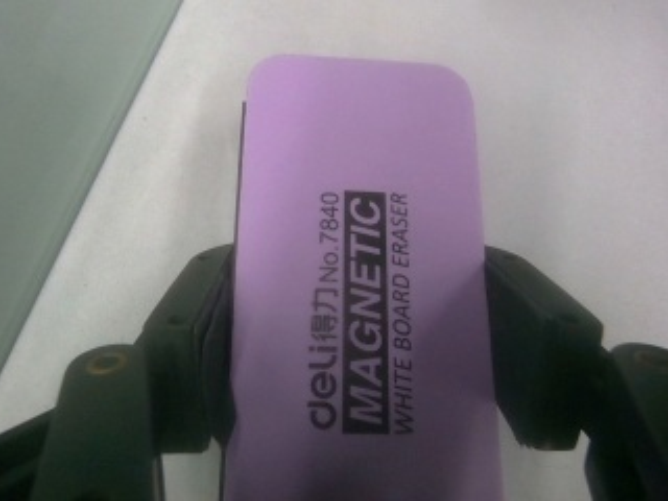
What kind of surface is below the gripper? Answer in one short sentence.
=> It is a plain, whitish surface.
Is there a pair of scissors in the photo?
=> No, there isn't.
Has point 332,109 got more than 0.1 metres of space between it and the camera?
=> no
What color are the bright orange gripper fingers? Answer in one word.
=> Black
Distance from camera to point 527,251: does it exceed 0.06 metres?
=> yes
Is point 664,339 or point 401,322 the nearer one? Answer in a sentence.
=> Pretty sure it's point 401,322.
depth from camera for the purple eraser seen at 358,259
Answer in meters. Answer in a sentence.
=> It's about 0.078 metres away.
